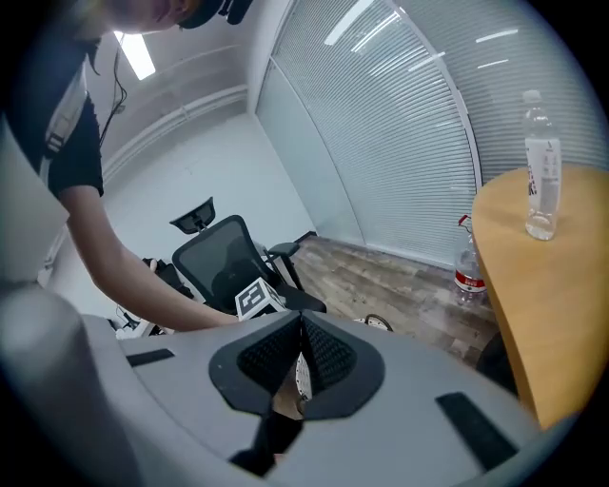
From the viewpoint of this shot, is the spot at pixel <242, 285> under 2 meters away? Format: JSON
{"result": true}
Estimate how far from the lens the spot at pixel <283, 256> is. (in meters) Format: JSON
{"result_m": 0.63}
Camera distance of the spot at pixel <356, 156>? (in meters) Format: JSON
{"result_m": 1.05}
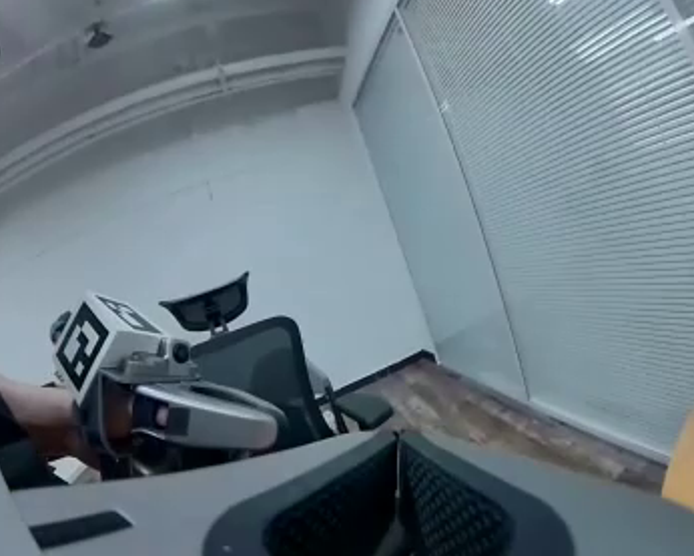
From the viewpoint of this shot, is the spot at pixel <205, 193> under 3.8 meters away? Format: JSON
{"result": true}
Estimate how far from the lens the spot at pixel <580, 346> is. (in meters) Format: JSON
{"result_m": 1.02}
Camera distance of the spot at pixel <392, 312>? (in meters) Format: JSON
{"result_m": 2.63}
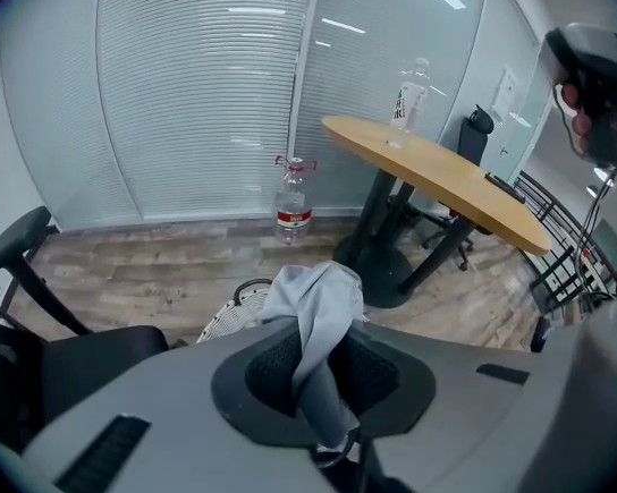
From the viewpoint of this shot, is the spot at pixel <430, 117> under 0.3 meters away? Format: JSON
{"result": false}
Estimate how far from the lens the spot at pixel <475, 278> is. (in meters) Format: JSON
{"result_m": 1.13}
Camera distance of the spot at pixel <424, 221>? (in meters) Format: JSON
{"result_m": 1.54}
